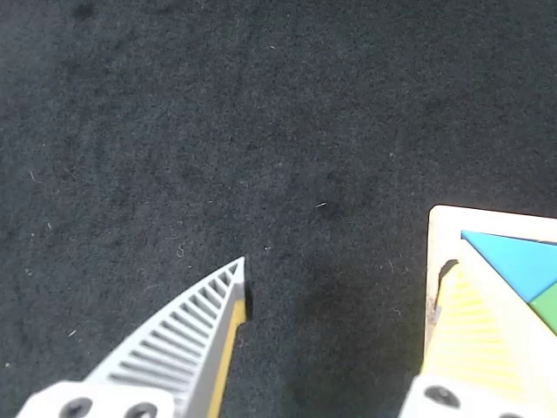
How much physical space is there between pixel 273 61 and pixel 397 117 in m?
0.068

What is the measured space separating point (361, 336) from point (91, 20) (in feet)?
0.702

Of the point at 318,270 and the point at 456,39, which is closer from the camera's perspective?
the point at 318,270

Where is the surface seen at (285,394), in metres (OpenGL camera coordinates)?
(0.006, -0.070, -0.147)

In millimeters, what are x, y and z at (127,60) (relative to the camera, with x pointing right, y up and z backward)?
(-74, 75, -208)

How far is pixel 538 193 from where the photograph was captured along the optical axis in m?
0.167

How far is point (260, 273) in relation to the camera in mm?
163

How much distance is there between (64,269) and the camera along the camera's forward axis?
0.169m

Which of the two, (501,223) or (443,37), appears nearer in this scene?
(501,223)

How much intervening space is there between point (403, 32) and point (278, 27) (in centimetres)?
6.4

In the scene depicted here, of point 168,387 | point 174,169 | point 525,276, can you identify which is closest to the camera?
point 168,387

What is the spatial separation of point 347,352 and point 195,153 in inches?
4.25

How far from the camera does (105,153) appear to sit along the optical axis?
189 mm

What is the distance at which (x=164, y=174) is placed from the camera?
0.182m

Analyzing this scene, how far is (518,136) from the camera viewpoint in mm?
177

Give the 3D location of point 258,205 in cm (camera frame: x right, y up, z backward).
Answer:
(-0.5, -0.1, -17.3)

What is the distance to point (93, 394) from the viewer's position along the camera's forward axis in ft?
0.239

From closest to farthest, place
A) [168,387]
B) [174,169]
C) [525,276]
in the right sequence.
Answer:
[168,387], [525,276], [174,169]

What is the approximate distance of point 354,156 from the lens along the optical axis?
179 mm

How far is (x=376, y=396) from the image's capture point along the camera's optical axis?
0.474 ft

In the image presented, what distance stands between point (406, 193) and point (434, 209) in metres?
0.013

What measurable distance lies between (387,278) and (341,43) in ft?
0.394

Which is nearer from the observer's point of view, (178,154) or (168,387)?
(168,387)
